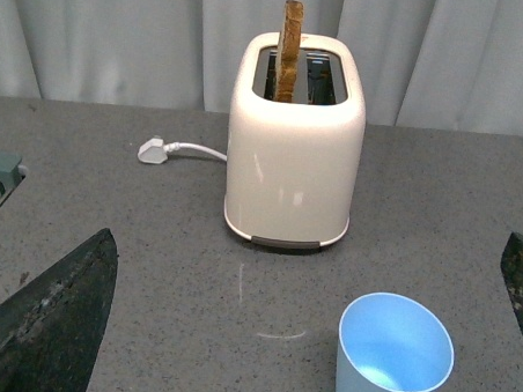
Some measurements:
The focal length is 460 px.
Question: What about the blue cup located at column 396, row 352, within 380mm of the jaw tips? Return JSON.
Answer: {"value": true}

